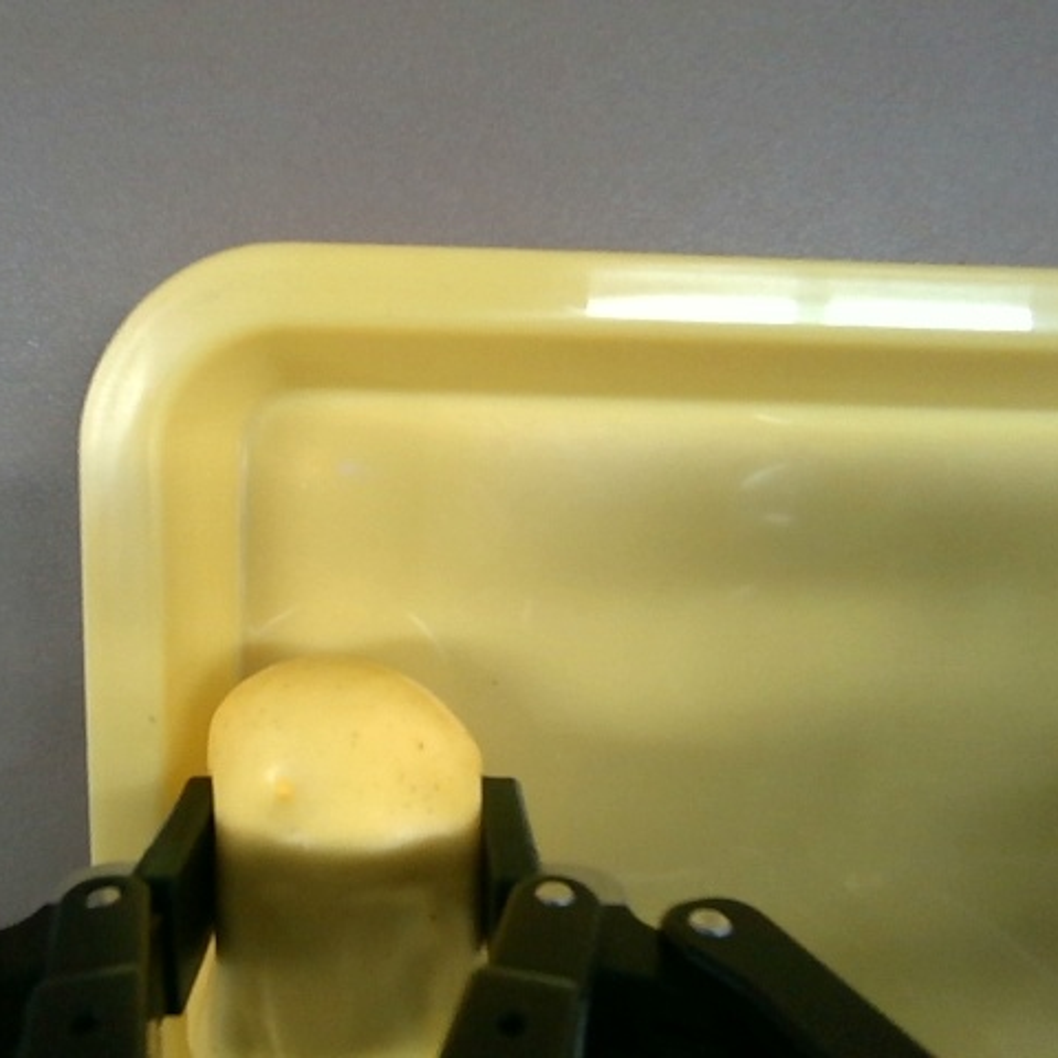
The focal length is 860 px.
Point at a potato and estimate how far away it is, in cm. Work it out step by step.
Position in the image: (342, 807)
Opposite edges: (217, 857), (479, 857)
Apparent span = 479 - 217 = 262 px
Real span ~ 4.2 cm
Depth = focal length * real span / apparent span = 860 * 4.2 / 262 = 13.8 cm
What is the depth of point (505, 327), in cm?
16.1
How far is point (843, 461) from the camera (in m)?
0.188
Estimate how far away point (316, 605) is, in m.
0.191
